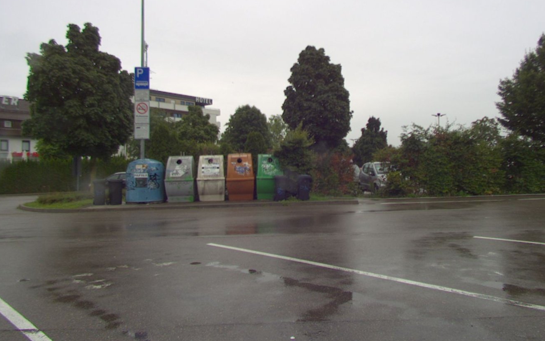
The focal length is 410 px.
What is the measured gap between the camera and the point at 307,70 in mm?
19104

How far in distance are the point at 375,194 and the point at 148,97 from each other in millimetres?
10063

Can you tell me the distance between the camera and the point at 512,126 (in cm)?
1776

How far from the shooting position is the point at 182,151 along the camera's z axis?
17.0m

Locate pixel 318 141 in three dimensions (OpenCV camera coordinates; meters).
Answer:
(2.30, -1.39, 20.33)

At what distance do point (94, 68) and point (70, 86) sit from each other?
2948 millimetres

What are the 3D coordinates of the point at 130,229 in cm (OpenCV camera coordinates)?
(-507, 205, 1502)

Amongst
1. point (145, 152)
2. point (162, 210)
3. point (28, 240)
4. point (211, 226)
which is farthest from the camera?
point (145, 152)

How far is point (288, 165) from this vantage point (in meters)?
15.3

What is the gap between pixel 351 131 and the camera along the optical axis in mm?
19928

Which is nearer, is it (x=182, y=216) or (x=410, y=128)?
(x=182, y=216)

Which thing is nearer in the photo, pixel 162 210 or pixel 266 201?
pixel 162 210

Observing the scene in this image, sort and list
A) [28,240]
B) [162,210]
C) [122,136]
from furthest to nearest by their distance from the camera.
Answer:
[122,136], [162,210], [28,240]

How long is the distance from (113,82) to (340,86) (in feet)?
33.5

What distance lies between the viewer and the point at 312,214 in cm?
1187

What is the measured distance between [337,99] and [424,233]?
22.4 feet

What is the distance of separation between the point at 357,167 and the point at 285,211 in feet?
19.1

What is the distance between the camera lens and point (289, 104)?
20.5m

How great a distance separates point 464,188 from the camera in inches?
662

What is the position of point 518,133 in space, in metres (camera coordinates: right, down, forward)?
(10.31, -1.49, 16.96)

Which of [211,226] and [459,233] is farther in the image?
[459,233]

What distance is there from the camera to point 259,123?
5976cm

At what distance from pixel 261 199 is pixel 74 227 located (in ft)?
21.6
